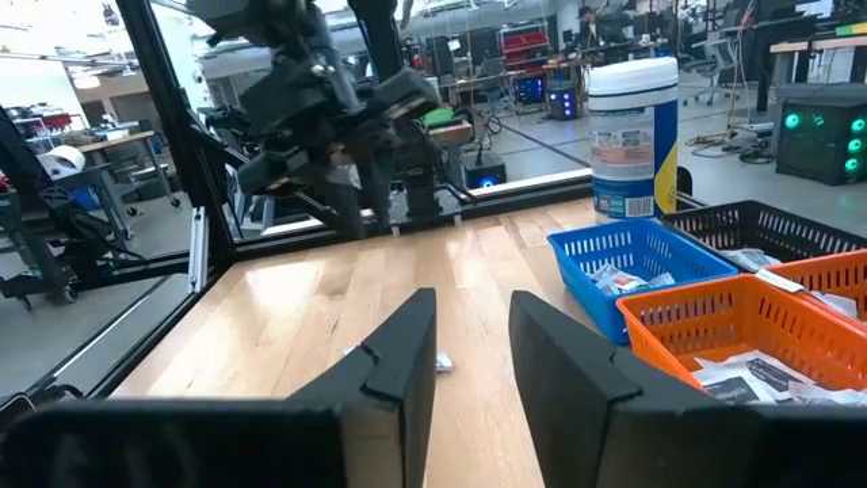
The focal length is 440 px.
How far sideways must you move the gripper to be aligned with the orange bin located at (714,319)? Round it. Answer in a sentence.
The lateral move that lines the hand up with the orange bin located at (714,319) is 22 cm to the right.
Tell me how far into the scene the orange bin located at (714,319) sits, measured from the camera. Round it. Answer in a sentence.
The orange bin located at (714,319) has a depth from the camera of 36 cm.
